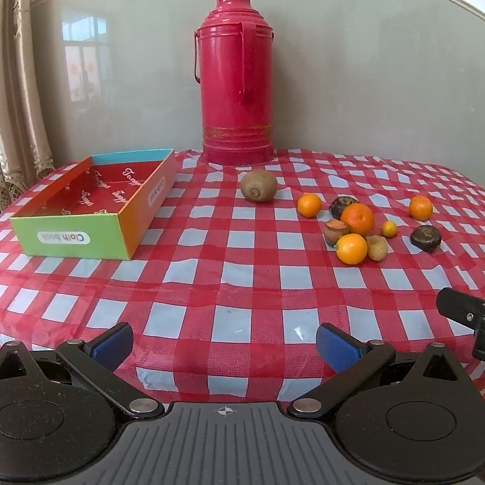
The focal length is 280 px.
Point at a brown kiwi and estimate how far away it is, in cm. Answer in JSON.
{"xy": [258, 185], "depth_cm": 36.8}
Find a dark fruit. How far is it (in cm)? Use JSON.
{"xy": [425, 238], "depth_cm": 27.3}
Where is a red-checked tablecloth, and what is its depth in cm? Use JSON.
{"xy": [226, 290], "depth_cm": 24.9}
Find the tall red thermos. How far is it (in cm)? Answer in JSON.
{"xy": [237, 82], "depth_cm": 41.7}
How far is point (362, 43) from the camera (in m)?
0.45
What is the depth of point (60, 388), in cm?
6.0
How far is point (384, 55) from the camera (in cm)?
45.0
